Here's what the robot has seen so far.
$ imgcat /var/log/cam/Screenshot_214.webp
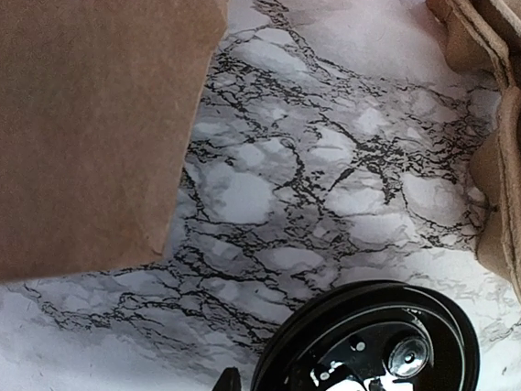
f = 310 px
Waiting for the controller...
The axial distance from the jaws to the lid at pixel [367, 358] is 1.2 cm.
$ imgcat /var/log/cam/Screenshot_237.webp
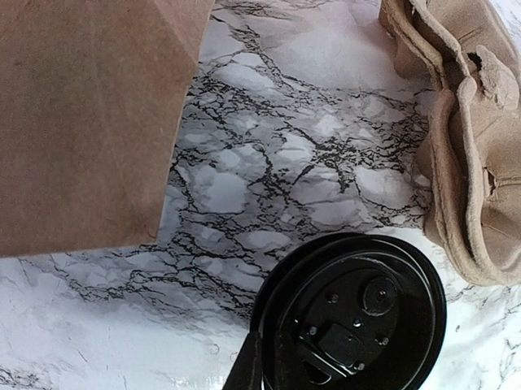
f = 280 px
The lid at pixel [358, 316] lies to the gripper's right.
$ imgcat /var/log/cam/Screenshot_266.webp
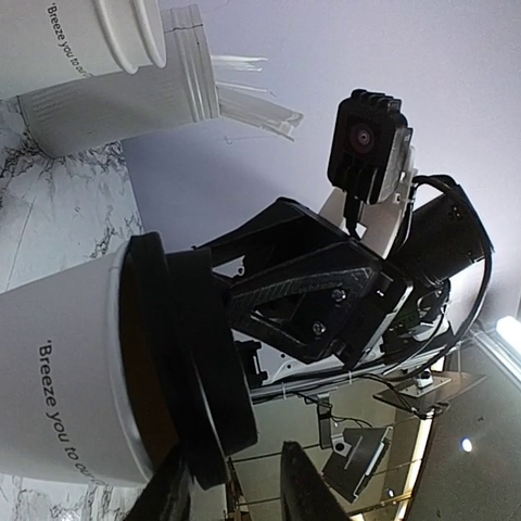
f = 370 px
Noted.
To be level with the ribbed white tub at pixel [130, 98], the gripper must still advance 21.9 cm.
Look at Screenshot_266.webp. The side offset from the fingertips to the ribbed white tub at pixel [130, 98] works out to 8.1 cm to the left.
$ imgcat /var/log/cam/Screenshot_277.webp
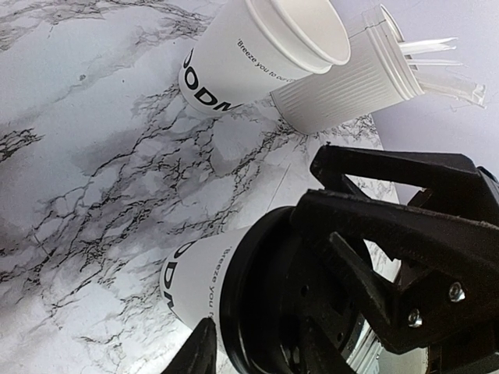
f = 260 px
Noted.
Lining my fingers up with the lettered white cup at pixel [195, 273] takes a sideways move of 2.9 cm to the left.
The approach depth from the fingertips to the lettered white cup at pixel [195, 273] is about 3.0 cm.
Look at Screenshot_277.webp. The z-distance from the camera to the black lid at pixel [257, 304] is 8.4 cm.
